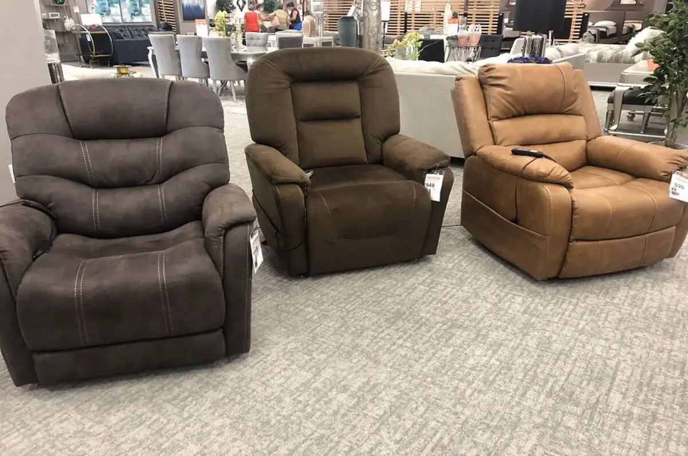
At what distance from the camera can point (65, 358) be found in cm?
184

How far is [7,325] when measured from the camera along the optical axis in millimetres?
1765

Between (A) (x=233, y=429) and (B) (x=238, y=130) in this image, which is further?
(B) (x=238, y=130)

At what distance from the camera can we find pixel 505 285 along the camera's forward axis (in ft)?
8.81

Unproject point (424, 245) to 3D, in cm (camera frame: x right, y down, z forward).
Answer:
(45, 10, 285)

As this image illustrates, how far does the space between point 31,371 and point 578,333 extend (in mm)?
2208

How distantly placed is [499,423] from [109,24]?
14377 millimetres

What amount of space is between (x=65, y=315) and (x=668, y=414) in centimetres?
213

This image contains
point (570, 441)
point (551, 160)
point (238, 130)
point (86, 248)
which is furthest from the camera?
point (238, 130)

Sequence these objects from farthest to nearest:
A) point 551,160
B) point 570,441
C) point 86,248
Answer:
point 551,160
point 86,248
point 570,441

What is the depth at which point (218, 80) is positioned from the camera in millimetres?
7352

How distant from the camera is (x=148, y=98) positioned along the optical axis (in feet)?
7.55

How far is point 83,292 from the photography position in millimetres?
1762

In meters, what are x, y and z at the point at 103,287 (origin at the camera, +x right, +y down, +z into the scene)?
(-0.83, 0.21, 1.78)

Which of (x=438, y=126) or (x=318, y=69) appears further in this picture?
(x=438, y=126)

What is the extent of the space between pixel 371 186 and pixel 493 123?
0.88m

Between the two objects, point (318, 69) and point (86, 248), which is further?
point (318, 69)

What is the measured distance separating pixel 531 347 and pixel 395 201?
0.94 m

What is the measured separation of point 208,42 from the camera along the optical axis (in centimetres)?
699

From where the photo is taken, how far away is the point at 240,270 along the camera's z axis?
1917mm

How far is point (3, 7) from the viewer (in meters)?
2.56

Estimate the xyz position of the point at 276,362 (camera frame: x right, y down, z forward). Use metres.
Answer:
(-0.27, 0.55, 2.08)

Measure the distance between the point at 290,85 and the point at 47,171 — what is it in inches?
52.2
